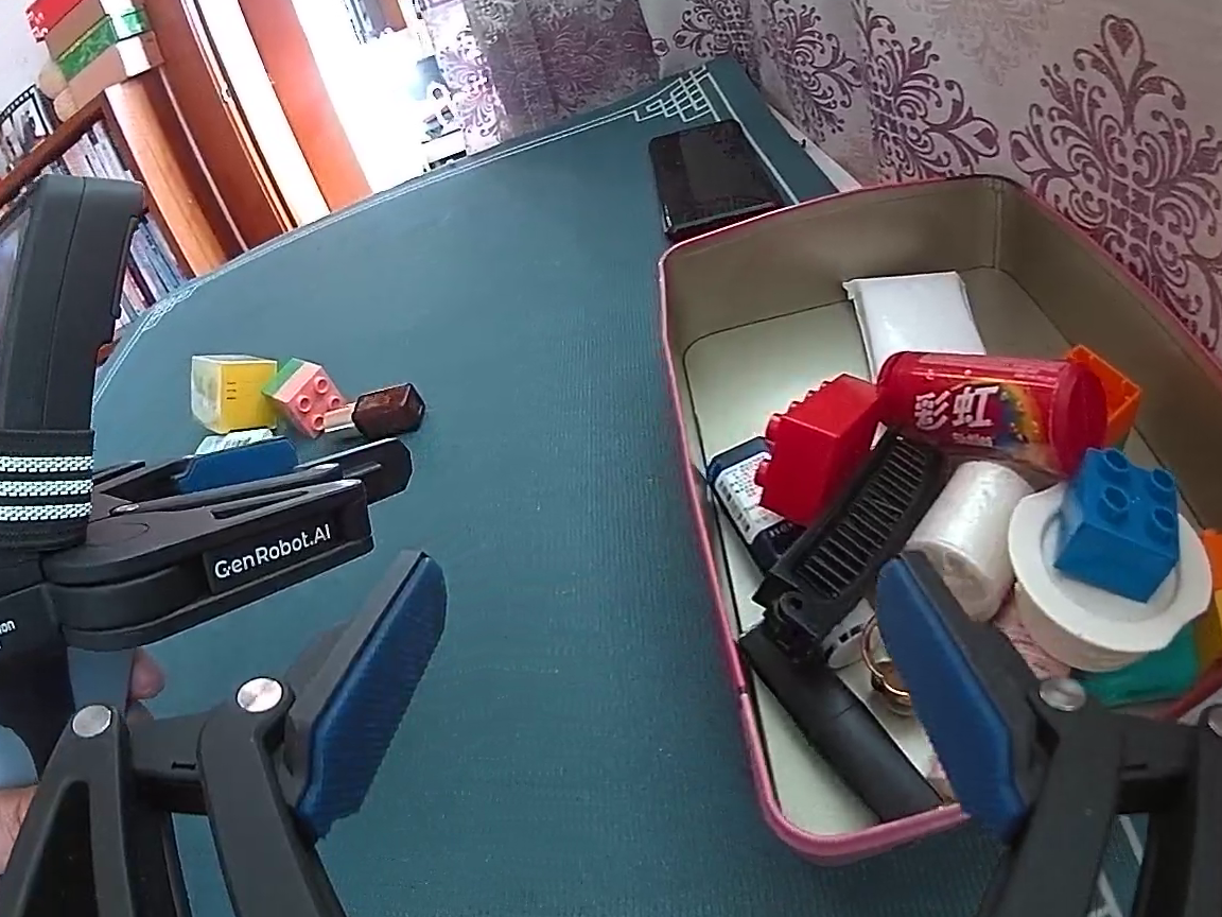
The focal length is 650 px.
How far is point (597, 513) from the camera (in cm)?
26.4
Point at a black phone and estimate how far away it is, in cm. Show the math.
Position in the image: (710, 171)
Endpoints: (657, 191), (762, 159)
Apparent span = √((762 − 657)² + (191 − 159)²) = 110 px
True span ≈ 7.9 cm
Distance = focal length × true span / apparent span = 650 × 7.9 / 110 = 46.7 cm
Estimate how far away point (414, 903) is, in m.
0.153
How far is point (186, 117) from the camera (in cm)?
110.9
